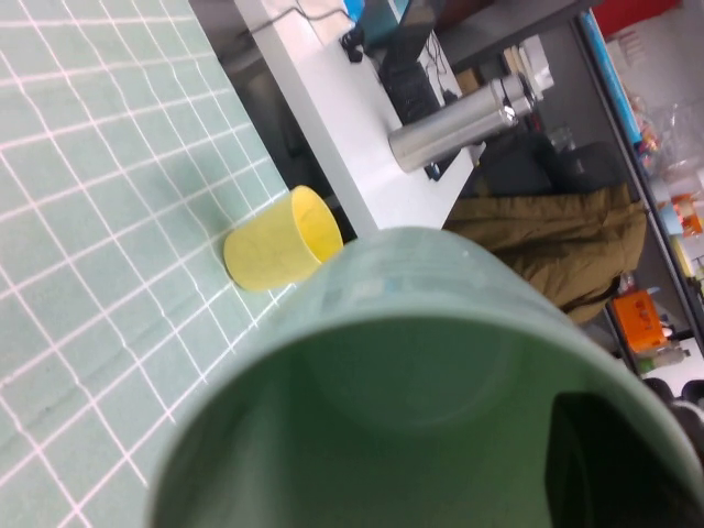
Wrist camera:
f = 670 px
Please tell me whether the point at (x=430, y=39) or the yellow cup at (x=282, y=239) is farther from the camera.
1) the yellow cup at (x=282, y=239) 2) the point at (x=430, y=39)
2
Please tell me whether the point at (x=111, y=338) or the point at (x=143, y=98) is farther from the camera.
1) the point at (x=143, y=98) 2) the point at (x=111, y=338)
1
Please tell me whether the point at (x=557, y=220) or the point at (x=32, y=105) is farther from the camera.
1) the point at (x=32, y=105) 2) the point at (x=557, y=220)
2
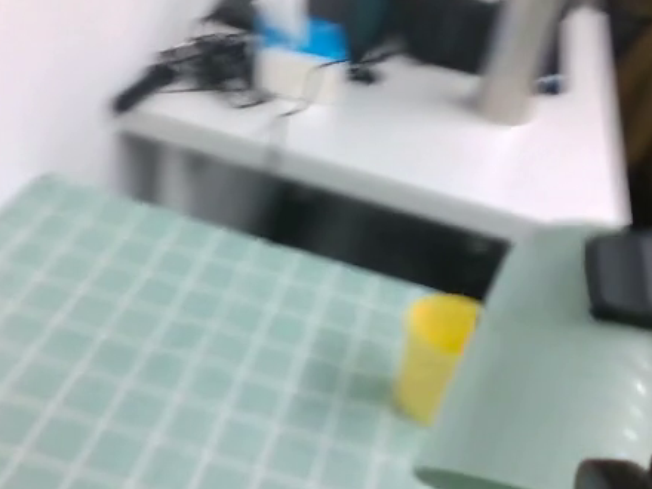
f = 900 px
Please tell me whether the point at (x=637, y=58) or the yellow cup at (x=436, y=351) is farther from the camera.
1) the yellow cup at (x=436, y=351) 2) the point at (x=637, y=58)
2
Please tell me whether the point at (x=203, y=180) or the point at (x=276, y=380) is farther from the camera.
1) the point at (x=203, y=180) 2) the point at (x=276, y=380)
1
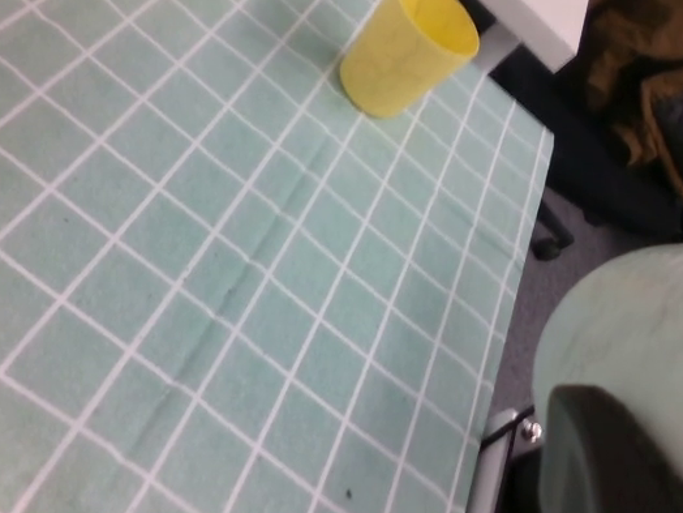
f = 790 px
Please tell me whether the yellow cup at (x=406, y=41) or the green grid mat at (x=129, y=247) is farther from the camera.
1) the yellow cup 2) the green grid mat
1
Please tell me whether the point at (x=514, y=142) or the point at (x=364, y=192) is farther from the camera.
1) the point at (x=364, y=192) 2) the point at (x=514, y=142)
2
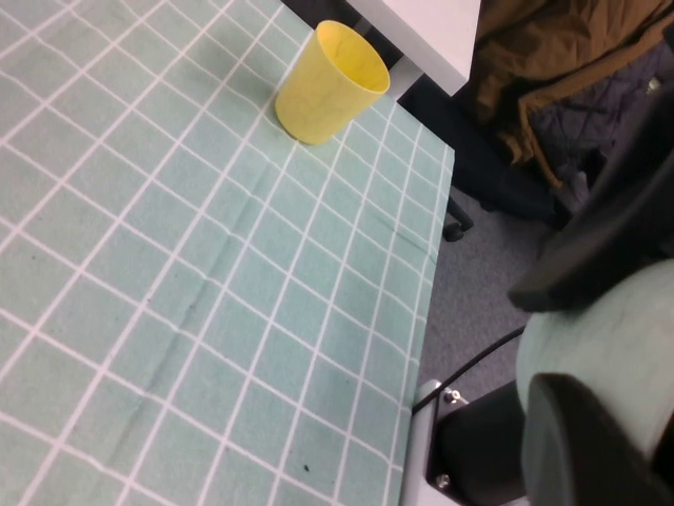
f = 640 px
Please tell me whether the yellow cup at (x=329, y=81) or the green grid mat at (x=158, y=264) is farther from the camera.
1) the yellow cup 2) the green grid mat
1
Please tell me whether the point at (x=270, y=320) or the point at (x=321, y=41) is farther from the camera.
1) the point at (x=321, y=41) 2) the point at (x=270, y=320)
1
